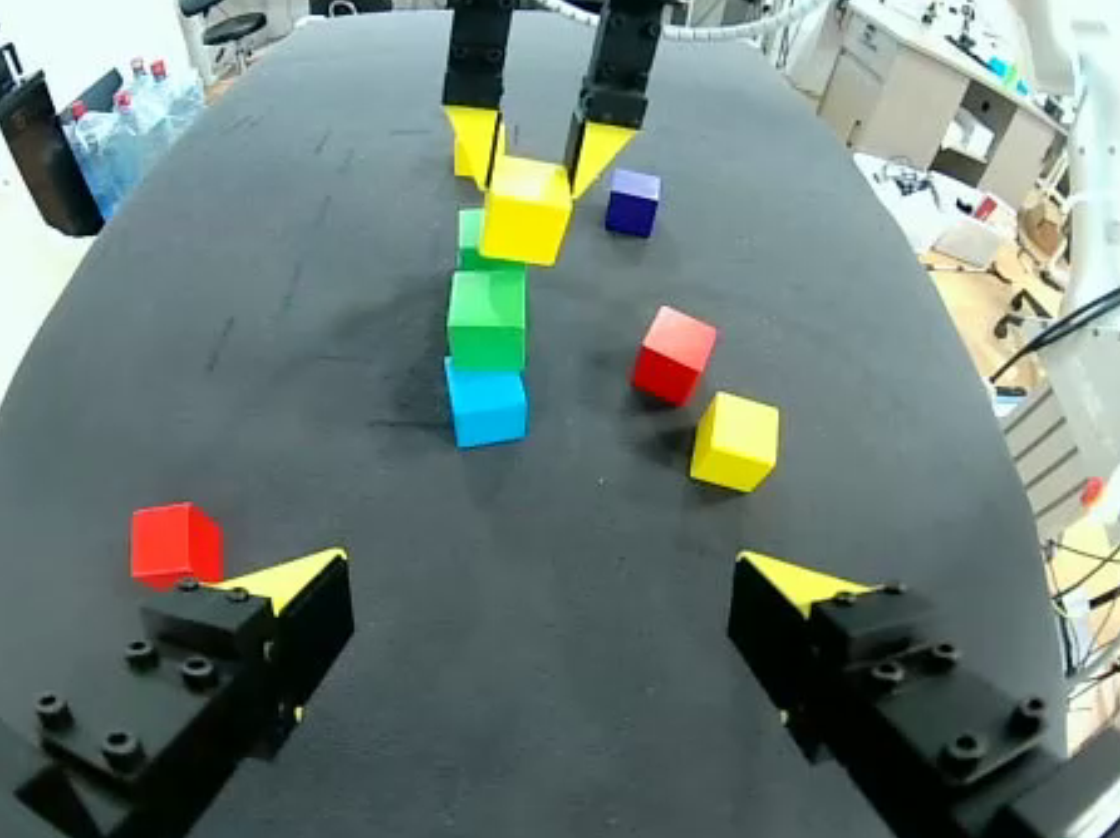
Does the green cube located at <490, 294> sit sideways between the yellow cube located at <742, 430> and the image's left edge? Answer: Yes
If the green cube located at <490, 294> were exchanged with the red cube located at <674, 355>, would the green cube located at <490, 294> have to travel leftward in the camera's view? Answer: No
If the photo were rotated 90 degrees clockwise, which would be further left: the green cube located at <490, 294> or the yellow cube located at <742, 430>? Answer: The yellow cube
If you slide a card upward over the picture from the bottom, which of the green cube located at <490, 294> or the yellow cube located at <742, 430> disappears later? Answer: The green cube
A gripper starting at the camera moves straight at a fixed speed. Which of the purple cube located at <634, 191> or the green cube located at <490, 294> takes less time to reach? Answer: The green cube
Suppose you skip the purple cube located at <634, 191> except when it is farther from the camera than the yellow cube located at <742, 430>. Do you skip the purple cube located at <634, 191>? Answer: No
